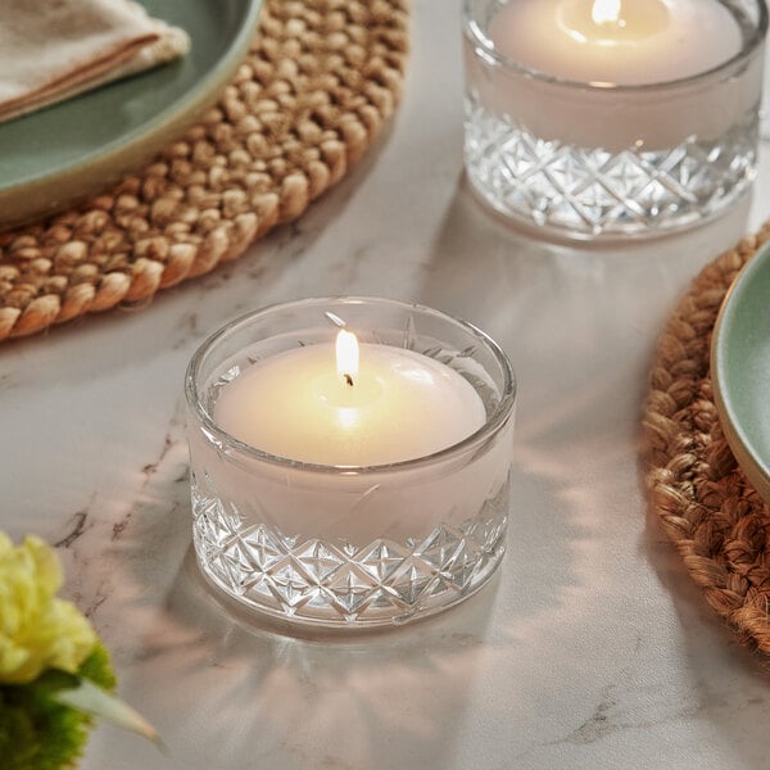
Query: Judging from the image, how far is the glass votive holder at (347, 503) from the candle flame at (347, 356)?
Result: about 0.063 m
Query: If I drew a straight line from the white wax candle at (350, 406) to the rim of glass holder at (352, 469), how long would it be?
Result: about 0.044 m
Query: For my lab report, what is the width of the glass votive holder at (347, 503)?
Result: about 0.093 m
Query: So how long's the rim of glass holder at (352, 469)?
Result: about 0.093 m
